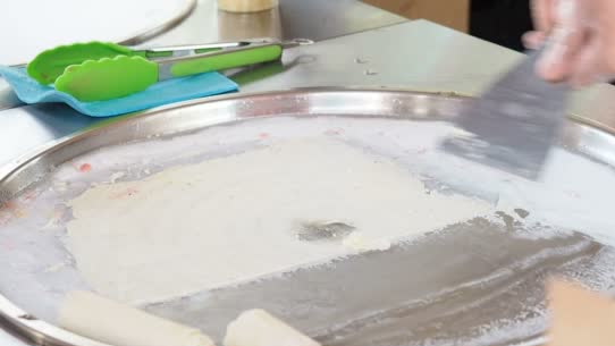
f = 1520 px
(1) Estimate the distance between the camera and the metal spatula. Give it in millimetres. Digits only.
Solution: 1077
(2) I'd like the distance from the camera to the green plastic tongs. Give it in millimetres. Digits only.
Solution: 1344
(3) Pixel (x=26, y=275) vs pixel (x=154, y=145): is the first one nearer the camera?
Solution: yep
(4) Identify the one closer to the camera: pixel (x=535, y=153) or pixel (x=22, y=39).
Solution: pixel (x=535, y=153)
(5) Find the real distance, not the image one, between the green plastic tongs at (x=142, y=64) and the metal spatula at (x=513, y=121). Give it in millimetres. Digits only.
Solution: 405
